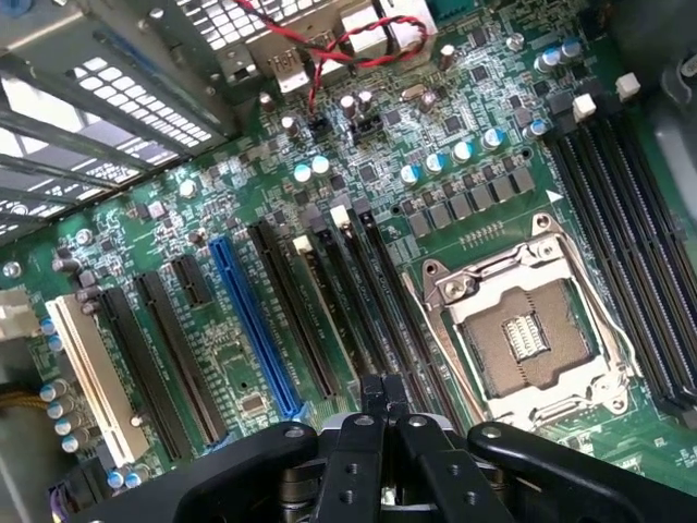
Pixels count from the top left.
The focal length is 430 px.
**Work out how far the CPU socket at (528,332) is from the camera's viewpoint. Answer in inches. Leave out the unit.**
8.0

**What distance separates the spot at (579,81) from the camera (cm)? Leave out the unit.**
19.8

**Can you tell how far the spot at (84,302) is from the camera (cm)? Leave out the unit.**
20.4

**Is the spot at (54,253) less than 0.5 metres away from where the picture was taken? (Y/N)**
Y.

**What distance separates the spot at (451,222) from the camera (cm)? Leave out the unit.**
20.3

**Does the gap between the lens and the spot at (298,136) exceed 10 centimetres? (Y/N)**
Y.

